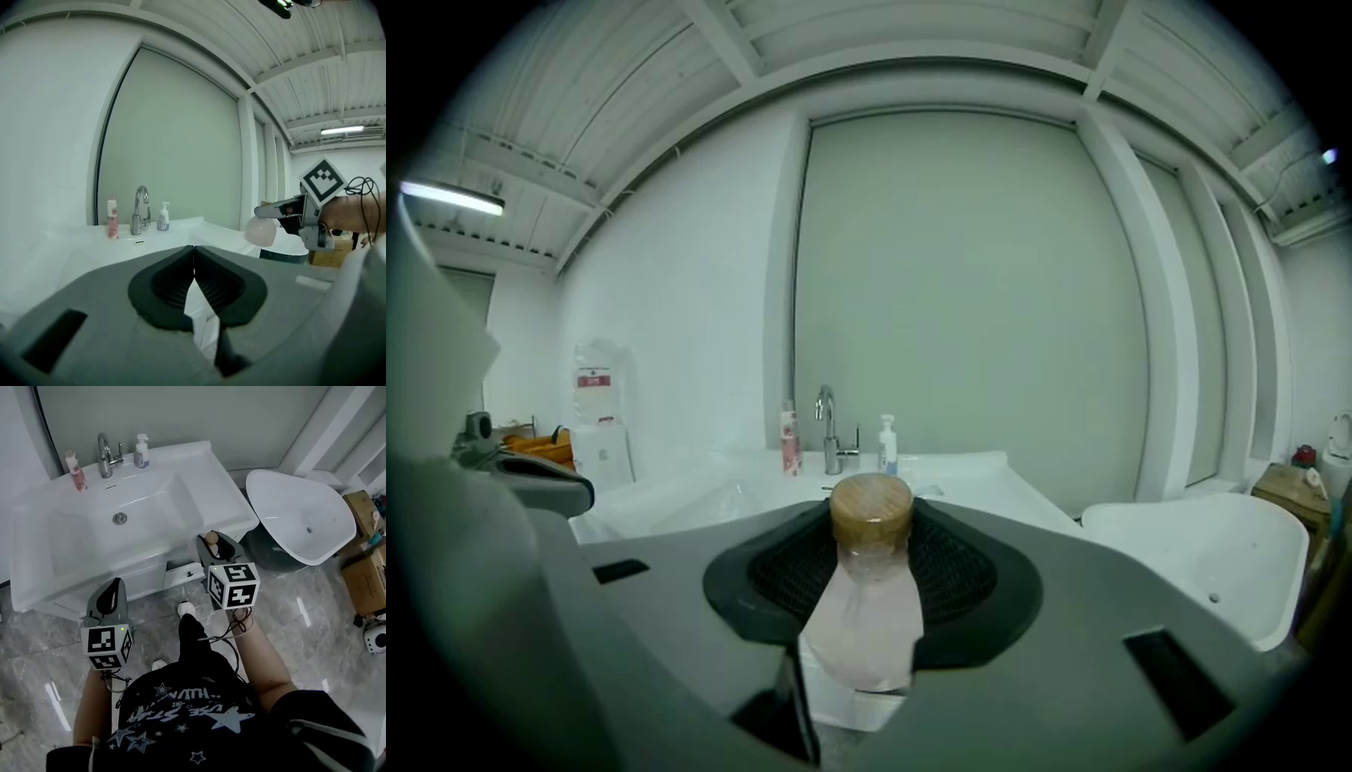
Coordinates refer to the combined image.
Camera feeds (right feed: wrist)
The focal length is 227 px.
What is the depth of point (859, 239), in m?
0.82
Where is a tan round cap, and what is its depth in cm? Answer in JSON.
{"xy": [872, 510], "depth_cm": 7.2}
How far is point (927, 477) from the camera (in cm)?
60.3
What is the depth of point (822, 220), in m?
0.85
